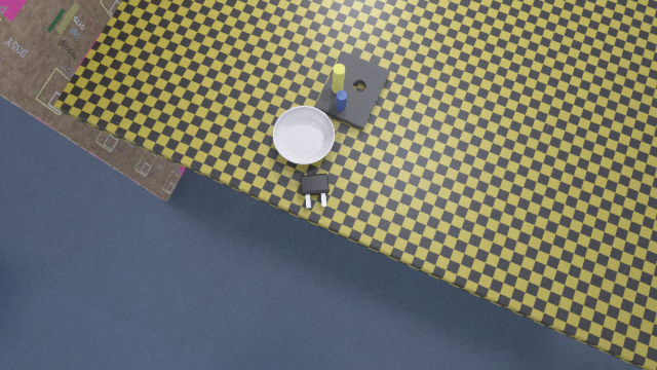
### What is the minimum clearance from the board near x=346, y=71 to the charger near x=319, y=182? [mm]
88

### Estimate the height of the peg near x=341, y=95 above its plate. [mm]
38

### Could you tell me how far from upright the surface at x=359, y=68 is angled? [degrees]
90

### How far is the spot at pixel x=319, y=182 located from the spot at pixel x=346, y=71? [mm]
180

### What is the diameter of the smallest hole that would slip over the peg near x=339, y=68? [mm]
16

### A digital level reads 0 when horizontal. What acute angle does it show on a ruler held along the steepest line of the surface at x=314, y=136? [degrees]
0

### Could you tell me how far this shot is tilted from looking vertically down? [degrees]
15

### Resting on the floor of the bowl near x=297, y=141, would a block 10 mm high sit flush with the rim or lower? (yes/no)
yes

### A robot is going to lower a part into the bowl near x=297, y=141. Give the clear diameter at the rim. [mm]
85

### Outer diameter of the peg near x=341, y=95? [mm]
15

